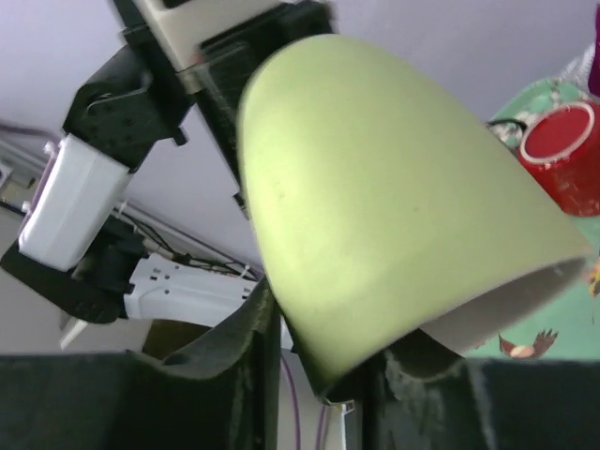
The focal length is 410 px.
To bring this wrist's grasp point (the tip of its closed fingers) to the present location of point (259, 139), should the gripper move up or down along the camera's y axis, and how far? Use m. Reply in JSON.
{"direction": "up", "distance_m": 0.046}

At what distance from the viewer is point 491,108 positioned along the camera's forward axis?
0.614 m

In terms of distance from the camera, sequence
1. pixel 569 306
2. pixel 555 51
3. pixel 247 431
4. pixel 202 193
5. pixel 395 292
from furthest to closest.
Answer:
pixel 202 193, pixel 555 51, pixel 569 306, pixel 395 292, pixel 247 431

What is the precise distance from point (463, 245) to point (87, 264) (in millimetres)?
441

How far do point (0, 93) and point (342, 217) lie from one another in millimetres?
844

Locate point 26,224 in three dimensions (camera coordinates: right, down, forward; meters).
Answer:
(-0.259, 0.000, 0.395)

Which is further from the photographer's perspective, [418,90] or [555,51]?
[555,51]

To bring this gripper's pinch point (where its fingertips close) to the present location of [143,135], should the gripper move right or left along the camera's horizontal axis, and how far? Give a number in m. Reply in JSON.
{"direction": "left", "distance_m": 0.115}

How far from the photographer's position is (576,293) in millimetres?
365

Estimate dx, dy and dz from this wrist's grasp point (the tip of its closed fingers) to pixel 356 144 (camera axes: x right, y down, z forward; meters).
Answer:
(0.007, -0.040, -0.047)

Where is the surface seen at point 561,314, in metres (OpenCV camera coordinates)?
(0.246, 0.085, 0.367)

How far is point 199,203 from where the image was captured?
82.1cm

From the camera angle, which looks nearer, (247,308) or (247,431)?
(247,431)

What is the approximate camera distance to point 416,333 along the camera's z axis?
8.5 centimetres

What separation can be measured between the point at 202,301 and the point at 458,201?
40.4 centimetres

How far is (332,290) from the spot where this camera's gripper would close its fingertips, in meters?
0.058

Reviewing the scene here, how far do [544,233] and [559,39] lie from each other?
1.967 feet

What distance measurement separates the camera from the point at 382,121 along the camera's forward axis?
10.5 cm

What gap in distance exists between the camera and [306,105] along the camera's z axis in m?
0.115

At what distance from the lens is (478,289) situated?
80 millimetres

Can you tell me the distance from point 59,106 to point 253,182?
2.452 ft

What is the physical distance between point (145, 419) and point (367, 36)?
2.050 ft

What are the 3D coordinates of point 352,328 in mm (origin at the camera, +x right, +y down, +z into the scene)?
(11, 22, 86)

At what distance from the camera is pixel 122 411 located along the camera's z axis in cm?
3.2

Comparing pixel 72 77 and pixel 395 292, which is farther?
pixel 72 77

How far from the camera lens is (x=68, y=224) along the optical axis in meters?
0.375

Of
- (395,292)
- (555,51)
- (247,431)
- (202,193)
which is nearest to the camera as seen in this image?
(247,431)
